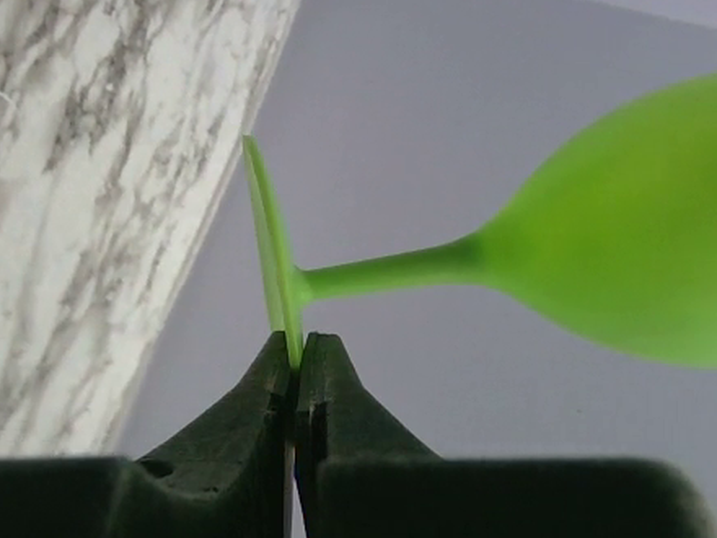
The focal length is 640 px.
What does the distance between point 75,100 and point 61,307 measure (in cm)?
17.1

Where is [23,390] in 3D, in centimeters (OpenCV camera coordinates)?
(-26.3, 9.5, 49.2)

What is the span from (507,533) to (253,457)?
52 millimetres

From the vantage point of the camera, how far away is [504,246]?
6.16 inches

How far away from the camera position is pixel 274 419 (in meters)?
0.094

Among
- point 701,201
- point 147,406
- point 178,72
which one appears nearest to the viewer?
point 701,201

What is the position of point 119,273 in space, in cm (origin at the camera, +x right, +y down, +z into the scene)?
(-22.5, 0.4, 59.6)

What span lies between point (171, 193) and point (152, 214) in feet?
0.141

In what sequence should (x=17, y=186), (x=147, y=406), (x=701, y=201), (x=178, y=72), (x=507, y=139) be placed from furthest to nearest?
(x=507, y=139) → (x=147, y=406) → (x=178, y=72) → (x=17, y=186) → (x=701, y=201)

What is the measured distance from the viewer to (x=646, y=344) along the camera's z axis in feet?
0.519

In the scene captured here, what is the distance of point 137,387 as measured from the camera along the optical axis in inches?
29.04

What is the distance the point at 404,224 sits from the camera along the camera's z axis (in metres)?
0.816

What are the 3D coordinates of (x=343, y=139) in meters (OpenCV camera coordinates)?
(-0.021, -0.172, 0.852)

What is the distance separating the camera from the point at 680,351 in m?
0.157

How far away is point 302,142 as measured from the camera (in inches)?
33.52

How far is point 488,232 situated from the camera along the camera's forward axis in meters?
0.160

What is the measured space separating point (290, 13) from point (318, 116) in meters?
0.146

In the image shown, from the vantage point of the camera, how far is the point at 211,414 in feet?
0.308

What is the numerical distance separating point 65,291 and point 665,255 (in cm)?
47.7

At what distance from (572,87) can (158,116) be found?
1.870 ft

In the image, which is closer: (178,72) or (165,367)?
(178,72)

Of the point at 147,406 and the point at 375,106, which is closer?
the point at 147,406

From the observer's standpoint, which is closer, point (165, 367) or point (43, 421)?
point (43, 421)
